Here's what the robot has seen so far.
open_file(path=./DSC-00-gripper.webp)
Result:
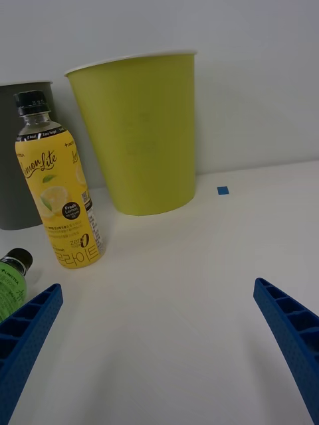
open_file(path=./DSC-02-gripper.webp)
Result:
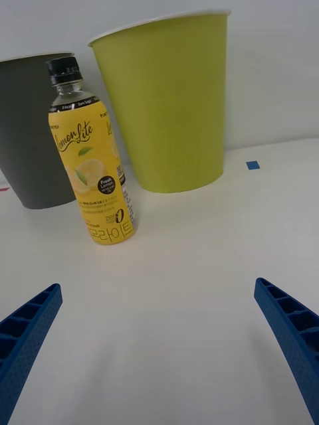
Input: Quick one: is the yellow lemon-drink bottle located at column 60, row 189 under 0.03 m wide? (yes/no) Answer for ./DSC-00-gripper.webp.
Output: No
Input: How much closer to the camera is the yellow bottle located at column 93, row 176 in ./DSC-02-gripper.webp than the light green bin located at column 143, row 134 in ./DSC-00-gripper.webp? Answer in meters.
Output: 0.088 m
